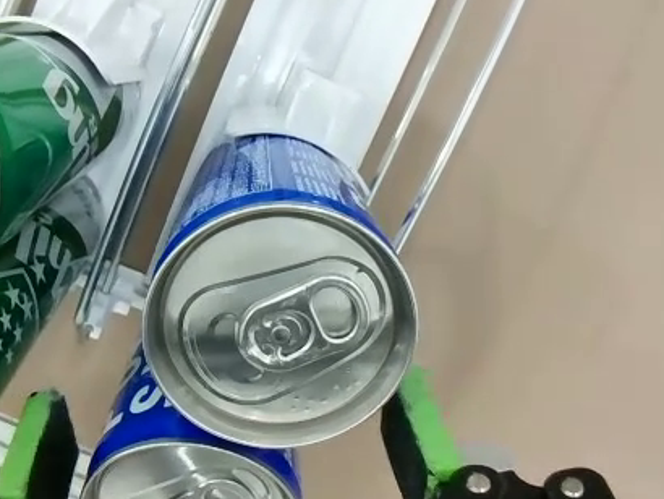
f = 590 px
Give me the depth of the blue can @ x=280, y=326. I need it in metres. 0.107 m
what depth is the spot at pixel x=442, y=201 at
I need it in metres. 0.254 m
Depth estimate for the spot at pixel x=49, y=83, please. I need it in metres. 0.122 m
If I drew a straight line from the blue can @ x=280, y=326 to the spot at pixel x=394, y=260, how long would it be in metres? 0.024 m
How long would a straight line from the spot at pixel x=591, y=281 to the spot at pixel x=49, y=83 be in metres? 0.257 m
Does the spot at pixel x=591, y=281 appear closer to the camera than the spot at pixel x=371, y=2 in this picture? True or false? false
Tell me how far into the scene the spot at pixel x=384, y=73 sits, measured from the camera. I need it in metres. 0.227 m
